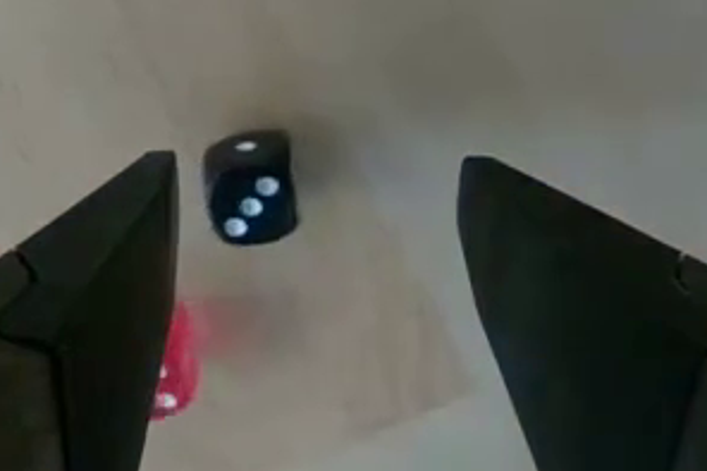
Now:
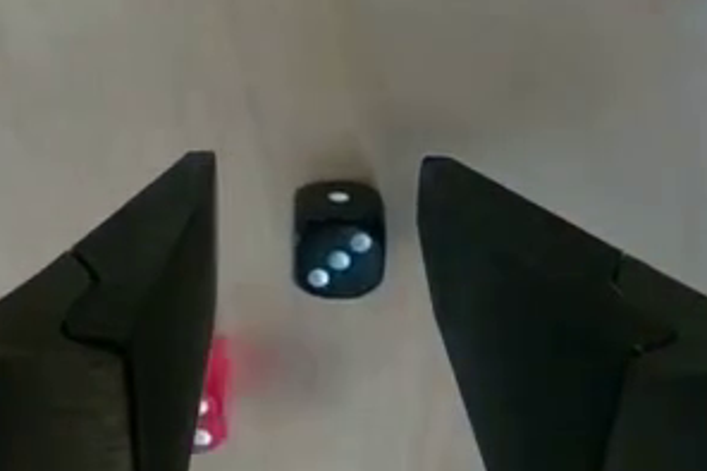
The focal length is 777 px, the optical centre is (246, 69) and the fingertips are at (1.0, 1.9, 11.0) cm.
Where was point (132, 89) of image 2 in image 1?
[43, 80]
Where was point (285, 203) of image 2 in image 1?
[197, 161]
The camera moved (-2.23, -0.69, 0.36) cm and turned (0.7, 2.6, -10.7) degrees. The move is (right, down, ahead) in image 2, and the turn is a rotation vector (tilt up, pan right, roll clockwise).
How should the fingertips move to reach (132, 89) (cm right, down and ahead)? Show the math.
Same point in image 1: (43, 80)
Lens distortion: small
With the camera's turn undone = (43, 80) rotated by (-0.7, -2.6, 10.7) degrees = (6, 48)
Shift in x = 6 − 132 = -126 px
Pixels from centre = 6 − 246 = -240 px
Depth = (focal length × move right − pixels from centre × move ahead) / shift = (777 × (-2.23) − (-240) × 0.36) / (-126) = (-1732.71 − (-86.4)) / (-126) = -1646.31 / (-126) = 13.1 cm
Right of the camera = (x − centre x) × depth / focal length = (132 − 246) × 13.1 / 777 = -1.9 cm
Down from the camera = (y − centre y) × depth / focal length = (89 − 69) × 13.1 / 777 = 0.3 cm
Offset = (right, down, depth) − fingertips = (-1.9, 0.3, 13.1) − (1.0, 1.9, 11.0) = (-2.9, -1.6, 2.1) cm
If I closed now, would that point be between the fingertips? no
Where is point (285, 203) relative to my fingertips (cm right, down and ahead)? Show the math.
Same point in image 1: (197, 161)
Lens distortion: small
With the camera's turn undone = (197, 161) rotated by (-0.7, -2.6, 10.7) degrees = (144, 157)
Shift in x = 144 − 285 = -141 px
Pixels from centre = 144 − 246 = -102 px
Depth = (focal length × move right − pixels from centre × move ahead) / shift = (777 × (-2.23) − (-102) × 0.36) / (-141) = (-1732.71 − (-36.72)) / (-141) = -1695.99 / (-141) = 12.0 cm
Right of the camera = (x − centre x) × depth / focal length = (285 − 246) × 12.0 / 777 = 0.6 cm
Down from the camera = (y − centre y) × depth / focal length = (203 − 69) × 12.0 / 777 = 2.1 cm
Offset = (right, down, depth) − fingertips = (0.6, 2.1, 12.0) − (1.0, 1.9, 11.0) = (-0.4, 0.2, 1.0) cm
If I closed now, would that point be between the fingertips? maybe
